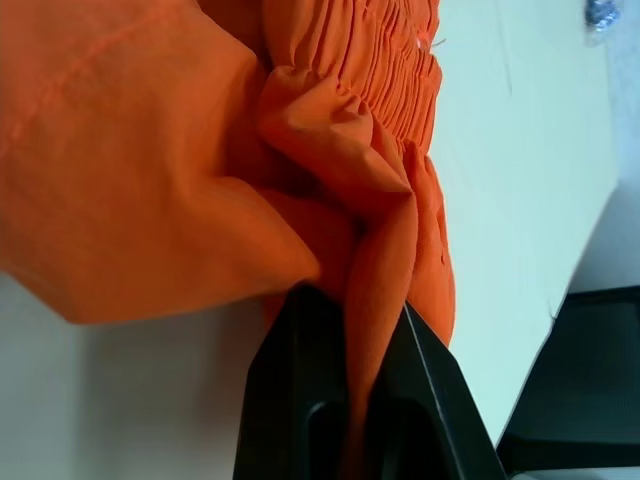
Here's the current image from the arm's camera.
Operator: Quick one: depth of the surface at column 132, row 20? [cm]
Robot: Around 6.2 centimetres.
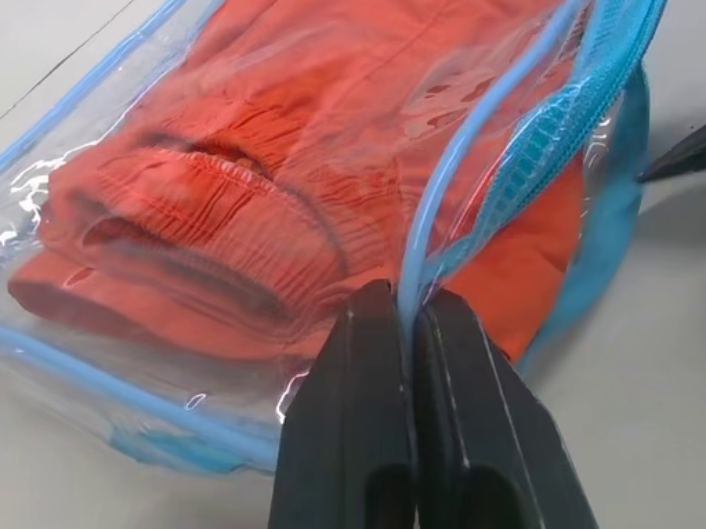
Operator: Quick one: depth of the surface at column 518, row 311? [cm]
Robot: Around 14.5 centimetres.
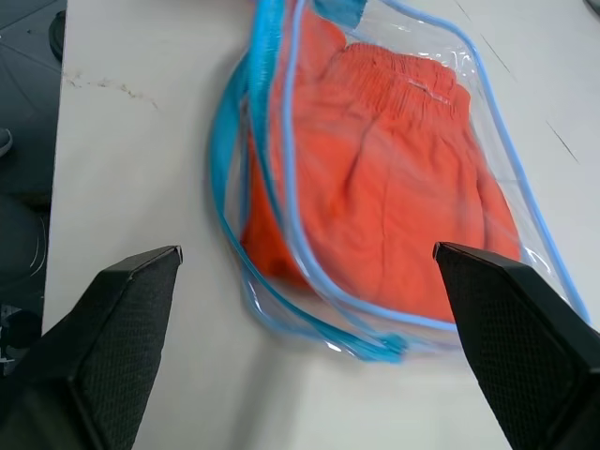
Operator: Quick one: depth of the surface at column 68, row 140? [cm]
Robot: Around 18.9 centimetres.
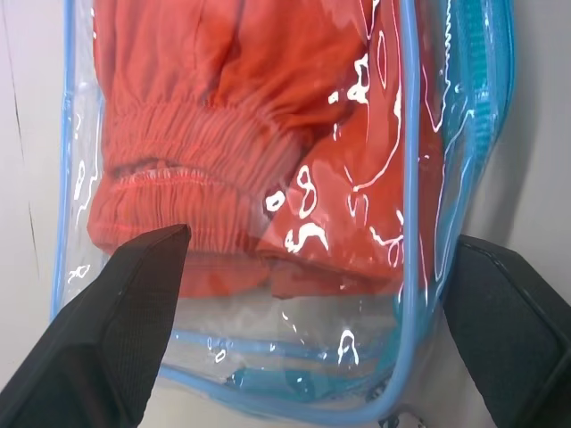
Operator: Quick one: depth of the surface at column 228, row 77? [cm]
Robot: Around 12.2 centimetres.
